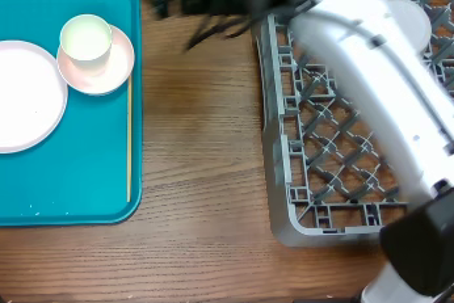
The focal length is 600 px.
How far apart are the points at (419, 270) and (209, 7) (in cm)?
33.3
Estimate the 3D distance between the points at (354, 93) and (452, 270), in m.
0.151
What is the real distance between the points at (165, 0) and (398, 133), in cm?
29.7
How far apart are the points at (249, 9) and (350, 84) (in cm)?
22.3
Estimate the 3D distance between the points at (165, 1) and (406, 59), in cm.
28.1
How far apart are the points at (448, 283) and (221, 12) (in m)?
0.346
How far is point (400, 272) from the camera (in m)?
0.508
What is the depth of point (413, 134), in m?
0.441
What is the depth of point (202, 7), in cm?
65.8
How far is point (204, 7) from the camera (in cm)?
65.9
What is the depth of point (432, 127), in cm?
44.0
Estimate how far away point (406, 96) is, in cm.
45.0
